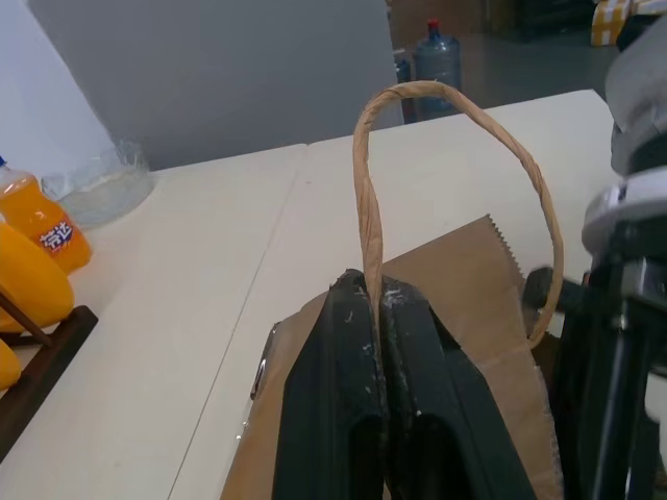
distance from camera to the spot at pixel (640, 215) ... 137 millimetres
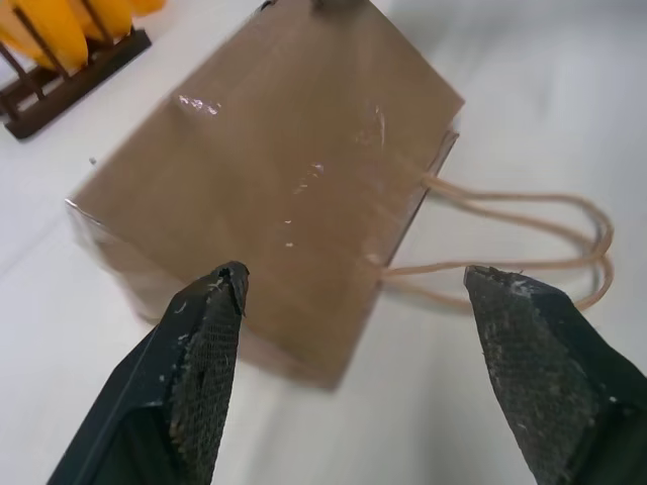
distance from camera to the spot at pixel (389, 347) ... 179 millimetres
